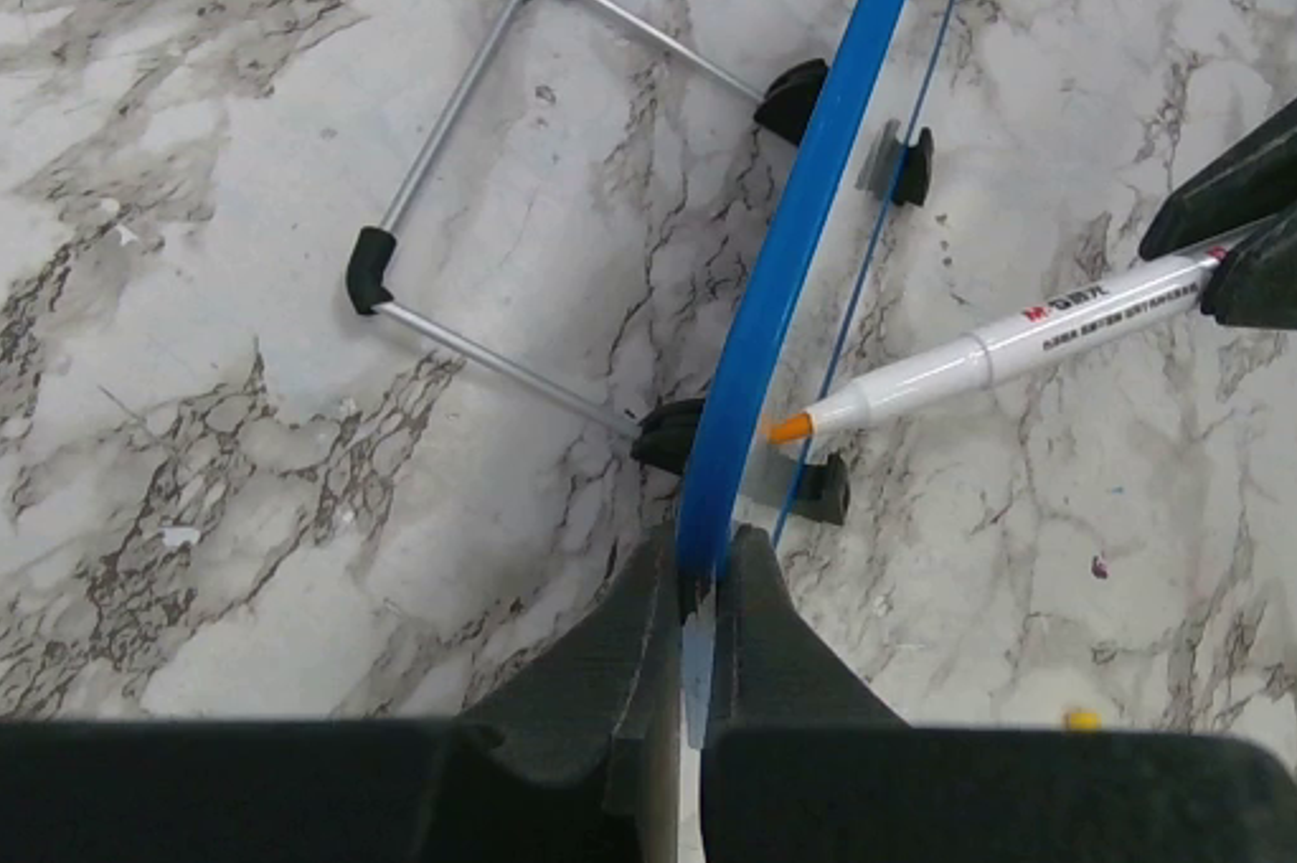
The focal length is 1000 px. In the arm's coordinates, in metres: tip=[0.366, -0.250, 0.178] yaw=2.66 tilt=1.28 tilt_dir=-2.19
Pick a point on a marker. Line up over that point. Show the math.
Marker: pixel (1087, 318)
Spot straight below the gripper: (499, 675)
Error right in the image ≈ 0.050 m
Error up in the image ≈ 0.035 m
Image right, in the arm's axes = (cos(yaw), sin(yaw)) = (cos(2.66), sin(2.66)) = (-0.886, 0.463)
Image up, in the arm's axes = (-sin(yaw), cos(yaw)) = (-0.463, -0.886)
Move = error right * image right + error up * image up = 0.050 * (-0.886, 0.463) + 0.035 * (-0.463, -0.886) = (-0.061, -0.008) m
New position = tip + move = (0.366, -0.250) + (-0.061, -0.008) = (0.305, -0.258) m
Distance to move = sqrt((-0.061)^2 + (-0.008)^2) = 0.062 m
Lined up already (within 0.02 m)? 0.062 >= 0.02, so no
